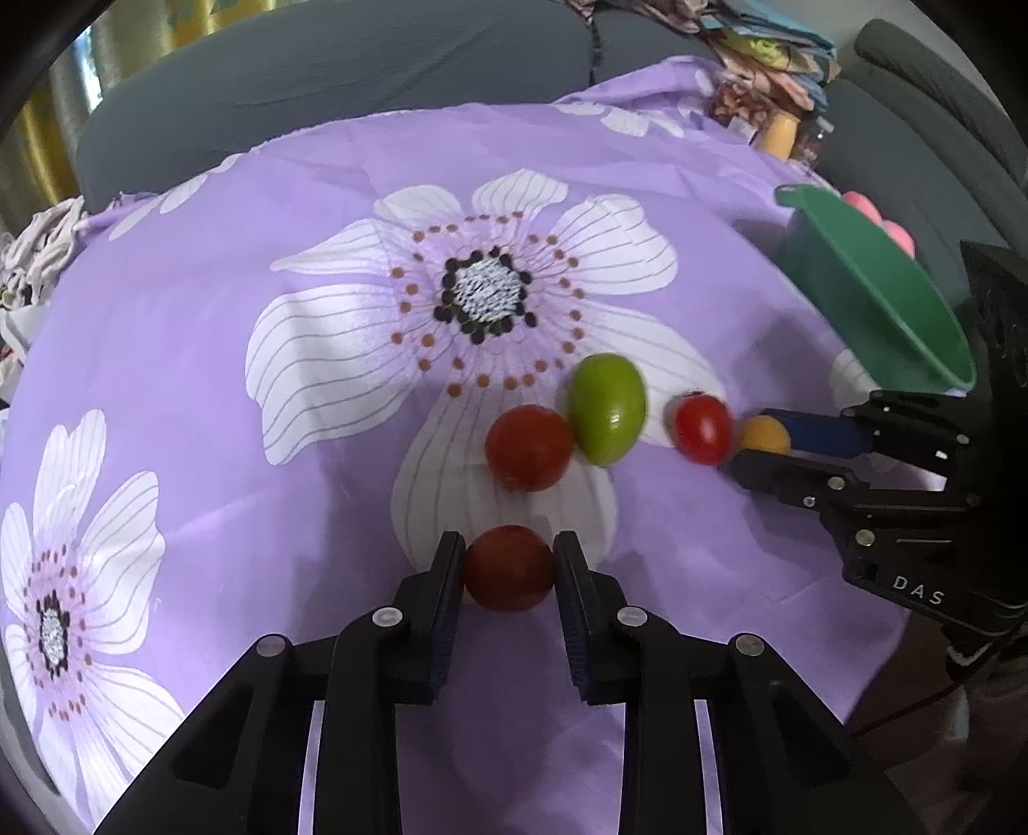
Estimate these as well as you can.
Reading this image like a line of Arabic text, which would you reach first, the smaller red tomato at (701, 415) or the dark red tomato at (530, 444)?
the smaller red tomato

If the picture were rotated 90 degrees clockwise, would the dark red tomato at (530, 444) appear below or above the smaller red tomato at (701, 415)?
above

